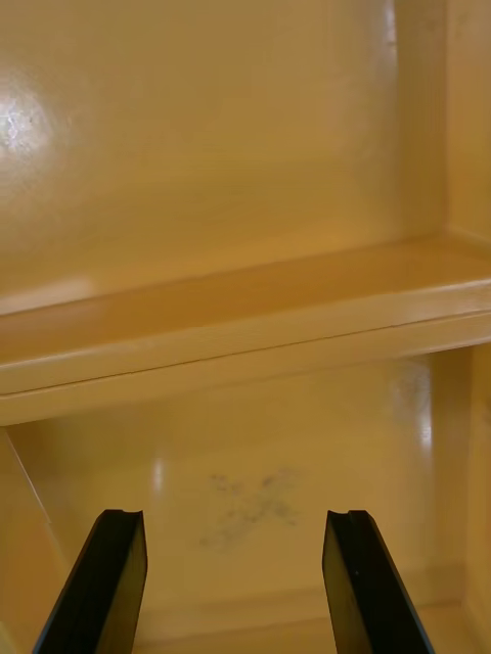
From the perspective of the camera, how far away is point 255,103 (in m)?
0.194

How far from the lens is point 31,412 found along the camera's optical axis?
180mm

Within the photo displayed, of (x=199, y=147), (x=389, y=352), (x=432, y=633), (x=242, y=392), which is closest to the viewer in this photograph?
(x=389, y=352)

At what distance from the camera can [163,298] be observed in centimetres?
20.8

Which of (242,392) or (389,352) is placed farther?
(242,392)

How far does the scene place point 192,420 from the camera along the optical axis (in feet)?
0.847

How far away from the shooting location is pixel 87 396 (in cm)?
17.8

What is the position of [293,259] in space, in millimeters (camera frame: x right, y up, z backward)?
(31, 37, -221)

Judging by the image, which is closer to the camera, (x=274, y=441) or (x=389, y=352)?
(x=389, y=352)

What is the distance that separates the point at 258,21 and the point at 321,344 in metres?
0.150

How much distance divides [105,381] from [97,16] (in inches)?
6.47

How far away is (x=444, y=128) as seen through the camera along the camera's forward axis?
7.89 inches

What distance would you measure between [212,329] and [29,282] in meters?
0.121

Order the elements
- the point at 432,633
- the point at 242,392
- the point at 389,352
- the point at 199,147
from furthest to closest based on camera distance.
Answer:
the point at 432,633, the point at 242,392, the point at 199,147, the point at 389,352

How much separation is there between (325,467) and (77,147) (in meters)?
0.244

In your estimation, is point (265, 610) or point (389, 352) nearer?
point (389, 352)

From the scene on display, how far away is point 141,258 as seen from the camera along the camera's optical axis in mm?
219

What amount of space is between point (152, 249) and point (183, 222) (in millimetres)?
23

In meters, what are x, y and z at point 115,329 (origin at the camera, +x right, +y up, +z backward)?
(-0.055, -0.001, -0.183)

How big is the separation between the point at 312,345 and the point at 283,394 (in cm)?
8.9

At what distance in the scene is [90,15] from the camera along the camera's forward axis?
18.0 cm

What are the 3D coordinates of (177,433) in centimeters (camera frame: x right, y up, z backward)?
(-3.8, -6.9, -26.2)

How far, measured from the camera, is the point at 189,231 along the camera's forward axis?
0.705ft
